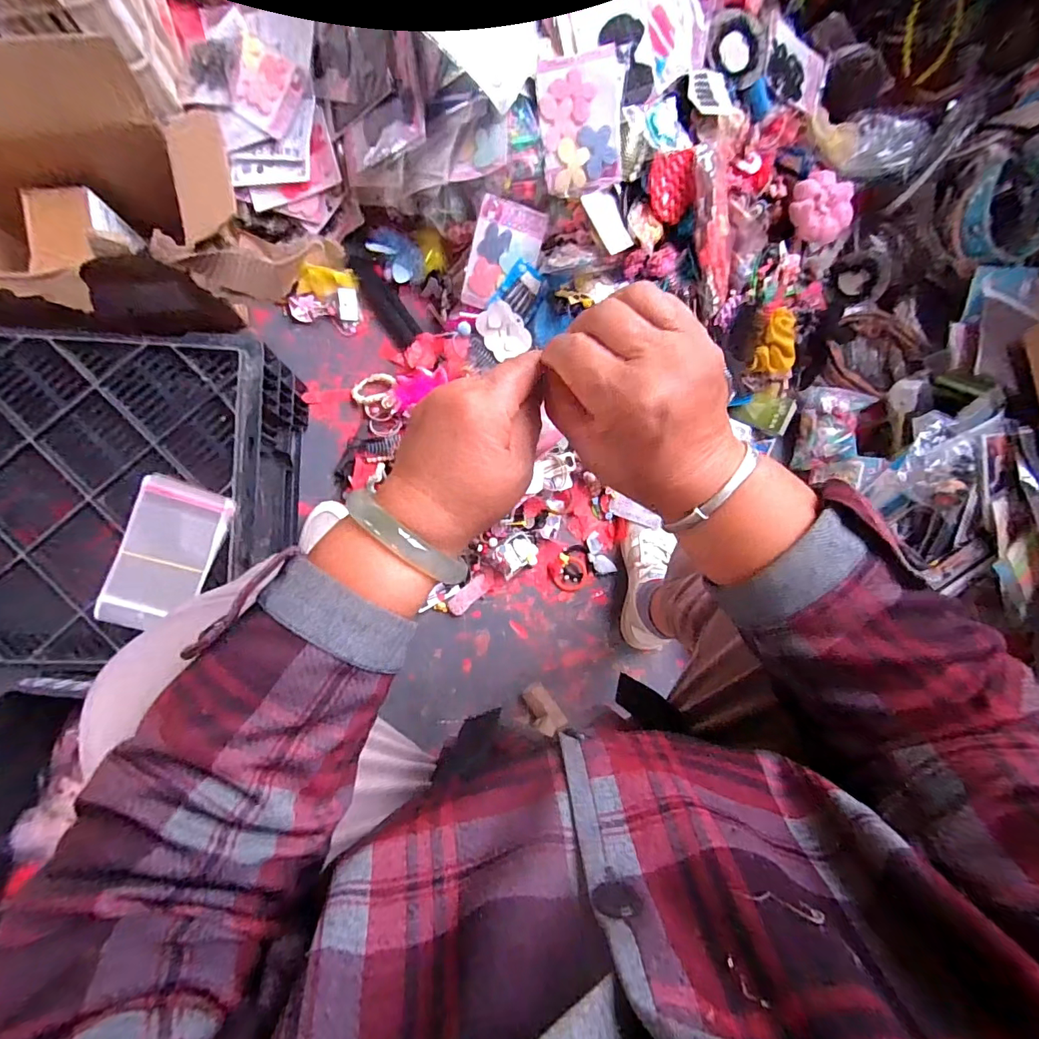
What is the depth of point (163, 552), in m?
0.520
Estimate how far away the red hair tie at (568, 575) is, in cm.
76.1
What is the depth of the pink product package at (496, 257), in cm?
68.8
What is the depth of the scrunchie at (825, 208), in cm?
72.8
